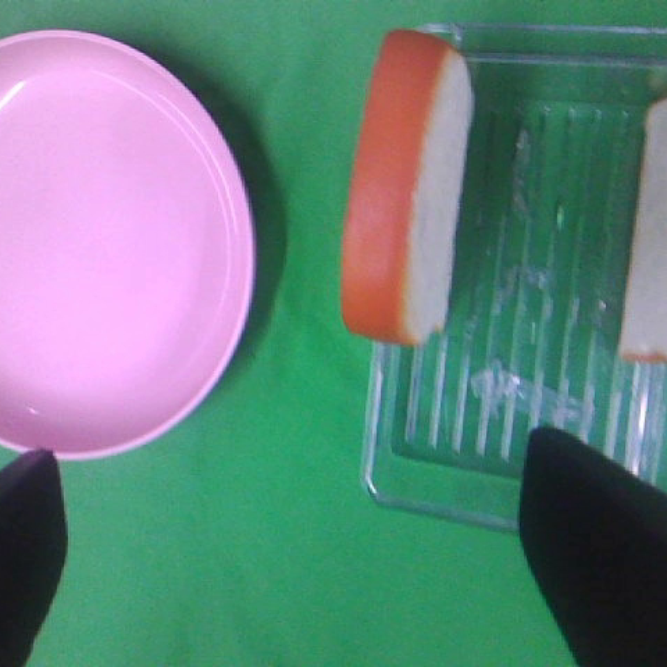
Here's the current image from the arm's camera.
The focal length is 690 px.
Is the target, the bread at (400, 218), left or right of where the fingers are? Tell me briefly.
Right, that's it.
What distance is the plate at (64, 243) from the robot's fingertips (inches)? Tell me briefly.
approx 11 in
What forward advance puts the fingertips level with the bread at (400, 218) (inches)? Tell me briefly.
4 in forward.
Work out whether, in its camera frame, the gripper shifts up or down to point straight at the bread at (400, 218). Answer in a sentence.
The gripper should go up.
